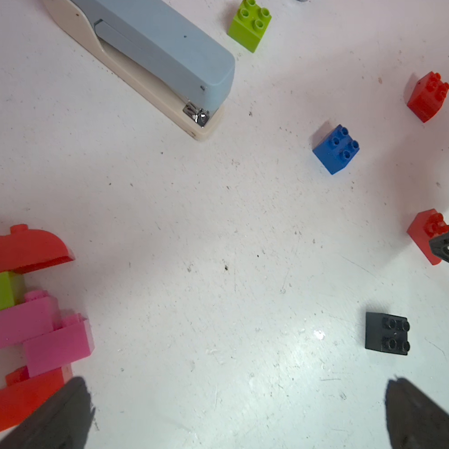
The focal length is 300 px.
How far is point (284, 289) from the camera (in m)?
0.262
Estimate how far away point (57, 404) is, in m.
0.081
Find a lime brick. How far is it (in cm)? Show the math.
Pixel: (248, 27)
Endpoints: (235, 15), (264, 31)
Size in the image = √((264 − 235)² + (31 − 15)²) = 33 px
Physical size ≈ 3.1 cm
Distance = focal length × physical size / size in the image = 300 × 3.1 / 33 = 28.2 cm
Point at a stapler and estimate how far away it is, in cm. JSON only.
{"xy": [167, 59], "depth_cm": 20.6}
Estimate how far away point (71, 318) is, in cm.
18.1
